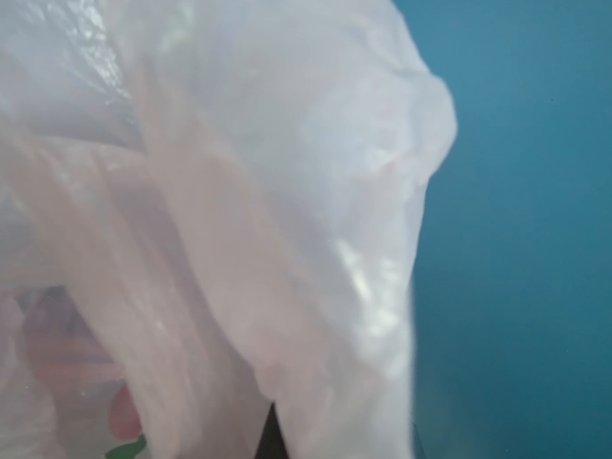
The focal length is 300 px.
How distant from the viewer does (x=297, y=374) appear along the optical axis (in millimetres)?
93

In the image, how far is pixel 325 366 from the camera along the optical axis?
134mm

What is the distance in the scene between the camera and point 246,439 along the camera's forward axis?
14.1cm

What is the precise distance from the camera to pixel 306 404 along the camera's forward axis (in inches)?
3.14

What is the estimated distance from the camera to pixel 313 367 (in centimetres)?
12.8
